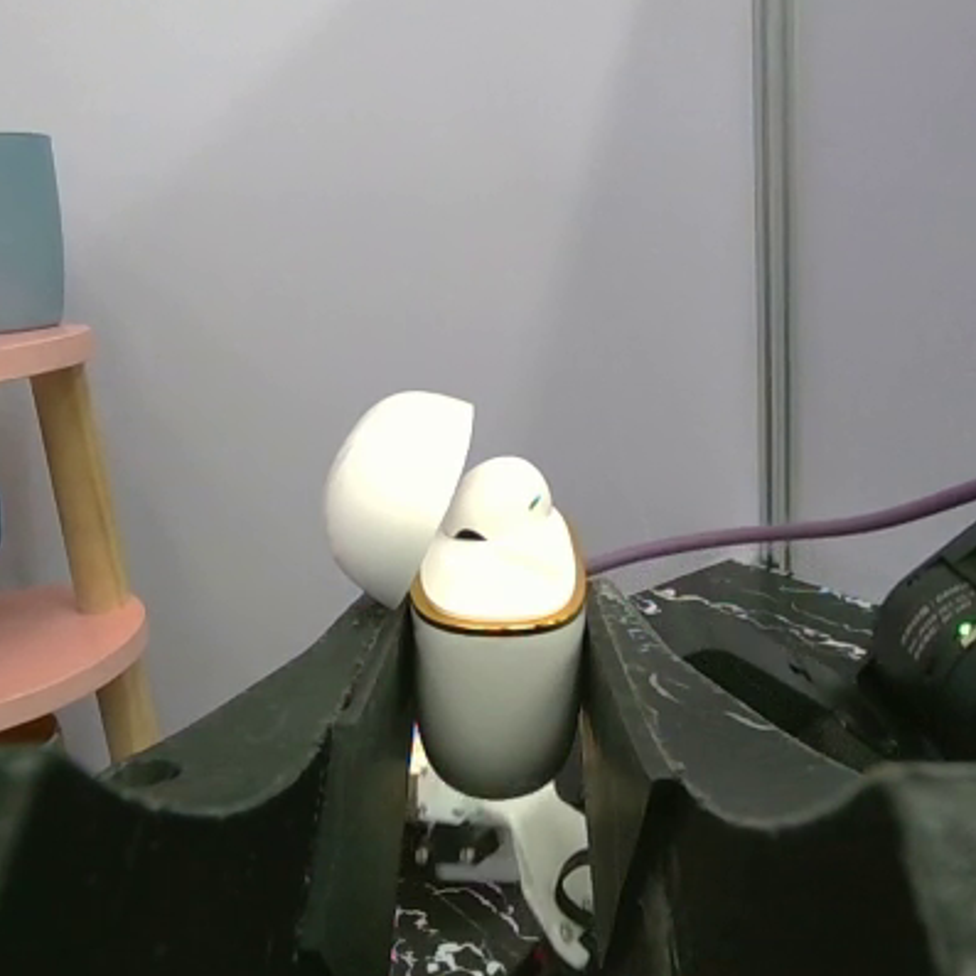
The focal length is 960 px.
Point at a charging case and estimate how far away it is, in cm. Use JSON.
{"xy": [500, 601], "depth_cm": 11.4}
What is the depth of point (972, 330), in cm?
87.9
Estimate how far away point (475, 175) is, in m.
0.82
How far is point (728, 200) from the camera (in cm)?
99.9
